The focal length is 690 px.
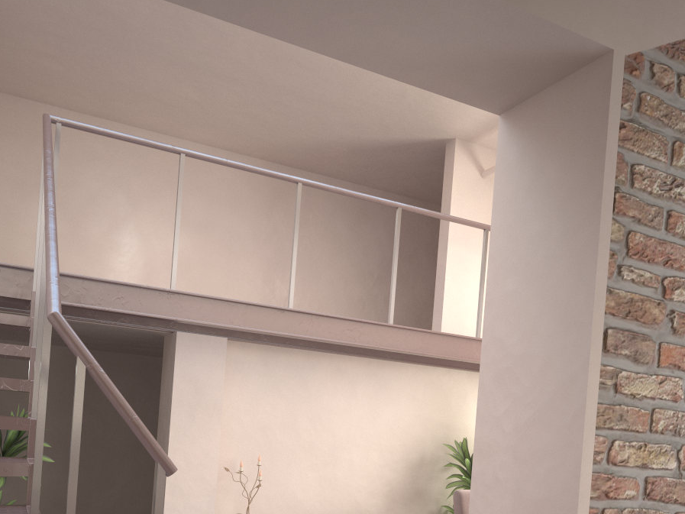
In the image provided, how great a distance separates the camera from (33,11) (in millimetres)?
5724

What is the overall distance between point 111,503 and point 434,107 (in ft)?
17.0

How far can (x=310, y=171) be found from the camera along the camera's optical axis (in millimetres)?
8347

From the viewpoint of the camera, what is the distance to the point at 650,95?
5.56 feet

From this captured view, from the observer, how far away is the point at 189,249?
7565 mm

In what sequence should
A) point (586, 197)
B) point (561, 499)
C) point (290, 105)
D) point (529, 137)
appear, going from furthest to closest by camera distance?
1. point (290, 105)
2. point (529, 137)
3. point (586, 197)
4. point (561, 499)

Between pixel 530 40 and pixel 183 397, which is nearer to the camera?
pixel 530 40

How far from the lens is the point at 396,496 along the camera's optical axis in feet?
20.0

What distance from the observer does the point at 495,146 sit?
7290mm

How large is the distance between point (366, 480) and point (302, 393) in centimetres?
100

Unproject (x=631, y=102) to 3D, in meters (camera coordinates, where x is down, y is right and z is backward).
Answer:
(-0.33, 0.64, -1.66)

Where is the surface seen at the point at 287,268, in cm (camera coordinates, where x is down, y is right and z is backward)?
(14, -62, -802)

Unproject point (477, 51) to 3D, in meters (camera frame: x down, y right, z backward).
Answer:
(-0.44, 0.30, -1.71)

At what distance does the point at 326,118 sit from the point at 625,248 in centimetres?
561

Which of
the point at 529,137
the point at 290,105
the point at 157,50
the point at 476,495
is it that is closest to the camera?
the point at 476,495

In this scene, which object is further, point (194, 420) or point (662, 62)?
point (194, 420)

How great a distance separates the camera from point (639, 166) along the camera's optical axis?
64.9 inches

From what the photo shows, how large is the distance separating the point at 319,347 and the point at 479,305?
1418mm

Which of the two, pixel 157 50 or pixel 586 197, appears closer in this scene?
pixel 586 197

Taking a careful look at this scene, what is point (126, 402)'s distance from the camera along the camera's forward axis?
2.50m

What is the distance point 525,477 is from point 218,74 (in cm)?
540

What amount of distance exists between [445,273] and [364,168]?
6.02ft

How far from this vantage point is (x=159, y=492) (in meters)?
2.48
